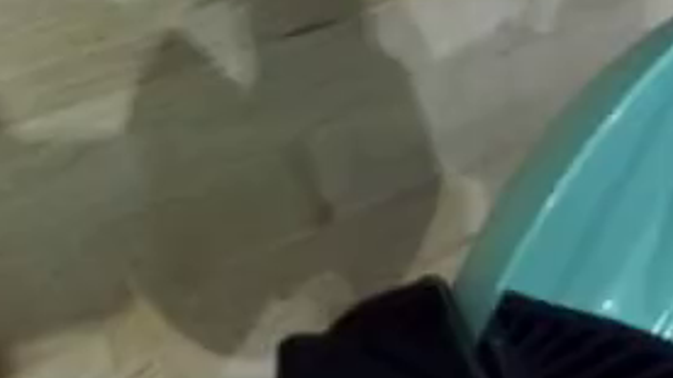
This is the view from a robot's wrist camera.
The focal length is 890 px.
- What's the straight distance from the spot at (435, 74) over to the spot at (264, 284) (cm)? Reply in plain English.
- The straight-line distance between the spot at (435, 74) and the spot at (264, 284) is 14.0 centimetres.
- I want to know how far the spot at (101, 35) is from the camera. (Unit: cm) Reply in plain English.
- The camera sees the spot at (101, 35) at a depth of 34.5 centimetres.
- Check whether the spot at (157, 179) lies at a greater depth than the spot at (435, 74). True or false?
- false
